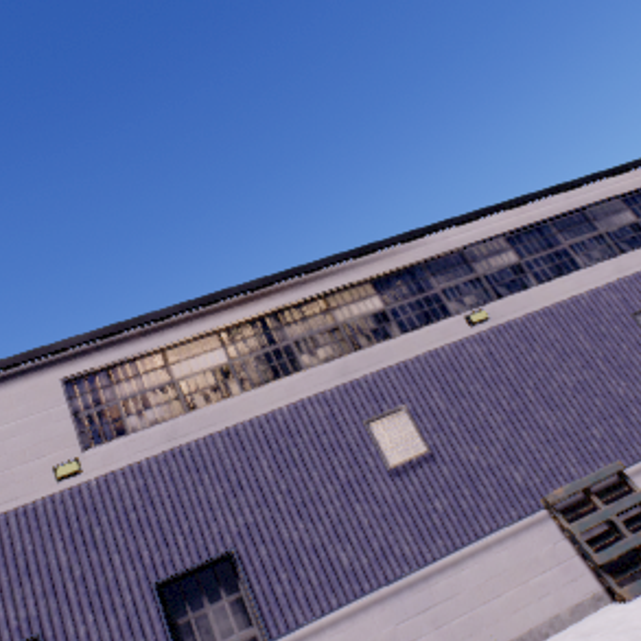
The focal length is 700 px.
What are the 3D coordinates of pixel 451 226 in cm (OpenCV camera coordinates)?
(305, -240, 1796)

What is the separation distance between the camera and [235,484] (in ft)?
45.7

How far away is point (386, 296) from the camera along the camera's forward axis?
16803 millimetres

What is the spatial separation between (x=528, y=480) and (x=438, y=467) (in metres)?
1.80

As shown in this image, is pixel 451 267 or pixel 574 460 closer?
pixel 574 460

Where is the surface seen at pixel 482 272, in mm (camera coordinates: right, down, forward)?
(3660, -1274, 17844)

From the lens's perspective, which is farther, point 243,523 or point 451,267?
point 451,267

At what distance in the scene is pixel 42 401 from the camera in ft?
44.0

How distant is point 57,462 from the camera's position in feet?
42.9

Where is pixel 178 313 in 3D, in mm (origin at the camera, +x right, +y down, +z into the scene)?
(-3111, -144, 14946)

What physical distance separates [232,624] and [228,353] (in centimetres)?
484

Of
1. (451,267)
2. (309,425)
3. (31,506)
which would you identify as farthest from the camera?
(451,267)

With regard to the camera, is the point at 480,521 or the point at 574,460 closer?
the point at 480,521

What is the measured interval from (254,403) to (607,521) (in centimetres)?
707

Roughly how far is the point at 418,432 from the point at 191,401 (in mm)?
4610

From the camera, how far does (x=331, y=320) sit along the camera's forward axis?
52.9 ft

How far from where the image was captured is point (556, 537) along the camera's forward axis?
607 inches

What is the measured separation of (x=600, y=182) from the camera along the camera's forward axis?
65.7ft

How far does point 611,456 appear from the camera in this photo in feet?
54.2

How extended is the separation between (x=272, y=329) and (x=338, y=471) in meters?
3.11

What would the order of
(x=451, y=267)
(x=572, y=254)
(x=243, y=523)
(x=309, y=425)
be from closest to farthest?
(x=243, y=523), (x=309, y=425), (x=451, y=267), (x=572, y=254)

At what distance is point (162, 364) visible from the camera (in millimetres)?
14576

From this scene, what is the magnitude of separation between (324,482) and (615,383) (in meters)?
7.08
